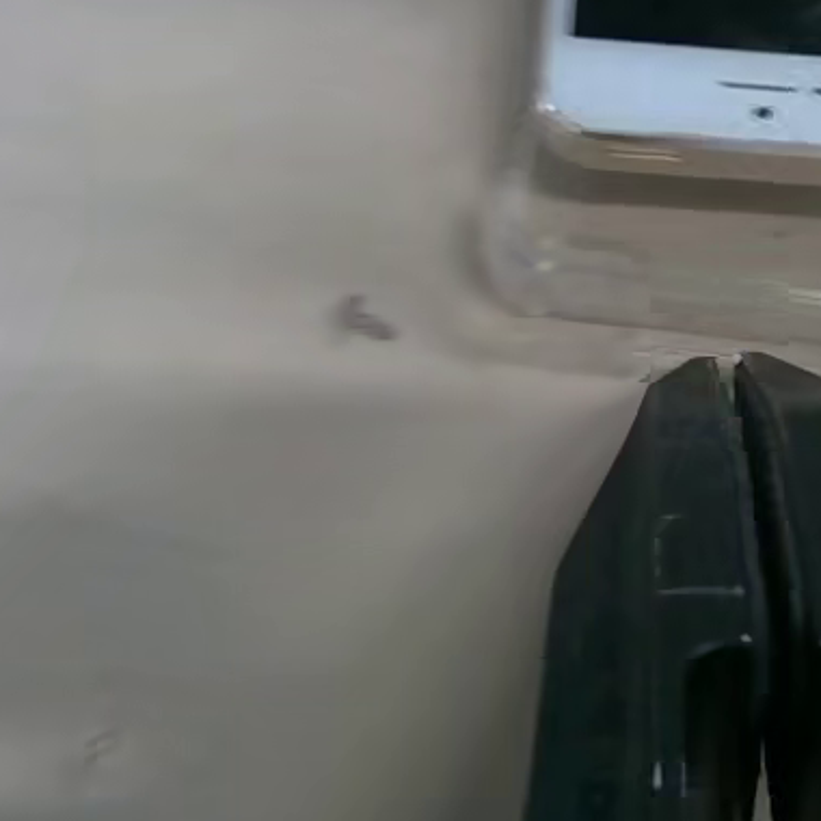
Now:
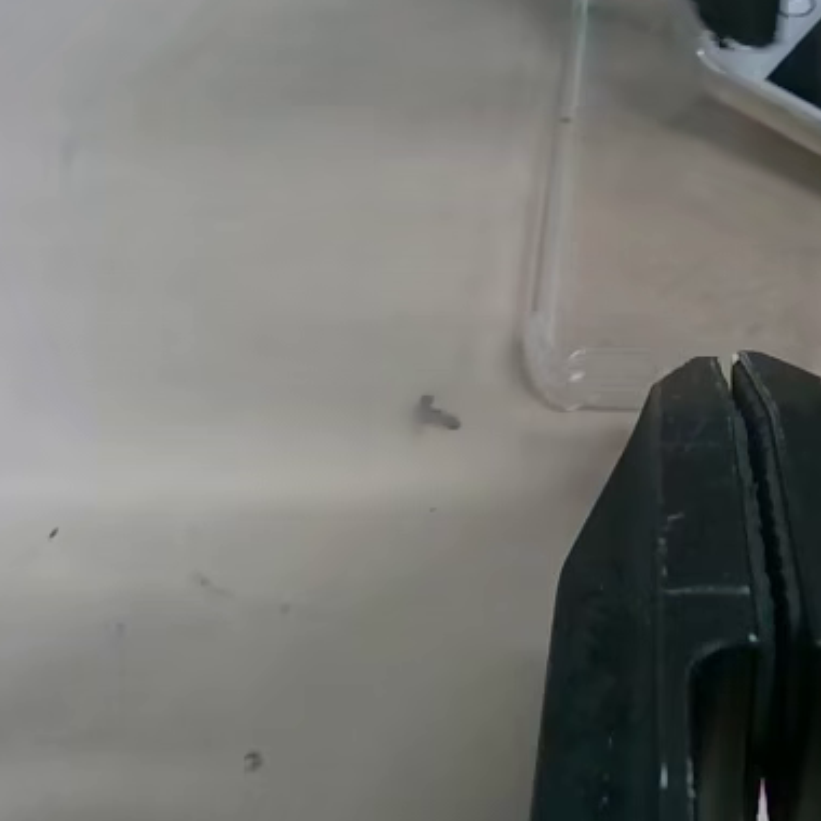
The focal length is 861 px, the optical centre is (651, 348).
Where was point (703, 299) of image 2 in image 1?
[716, 196]
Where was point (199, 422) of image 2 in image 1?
[53, 303]
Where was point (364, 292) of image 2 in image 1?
[286, 156]
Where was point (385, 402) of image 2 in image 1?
[299, 295]
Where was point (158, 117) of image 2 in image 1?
out of view
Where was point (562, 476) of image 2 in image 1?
[520, 404]
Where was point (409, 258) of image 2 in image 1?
[348, 118]
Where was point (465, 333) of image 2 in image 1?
[410, 216]
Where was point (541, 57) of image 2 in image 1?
out of view
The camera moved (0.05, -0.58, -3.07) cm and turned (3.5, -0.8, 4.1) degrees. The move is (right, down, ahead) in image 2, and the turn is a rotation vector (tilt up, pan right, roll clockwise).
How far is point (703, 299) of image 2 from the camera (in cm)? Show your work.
Same point in image 1: (716, 196)
Lens distortion: small
With the camera's turn undone = (716, 196) rotated by (-3.5, 0.8, -4.1) degrees = (718, 245)
Shift in y = 245 − 299 = -54 px
Pixels from centre = 245 − 348 = -103 px
Depth = (focal length × move down − pixels from centre × move ahead) ÷ shift = (861 × (-0.58) − (-103) × (-3.07)) ÷ (-54) = (-499.38 − 316.21) ÷ (-54) = -815.59 ÷ (-54) = 15.1 cm
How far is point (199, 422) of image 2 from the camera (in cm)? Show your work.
Same point in image 1: (53, 303)
Lens distortion: too large to triangulate
Estimated depth ≈ 13.4 cm
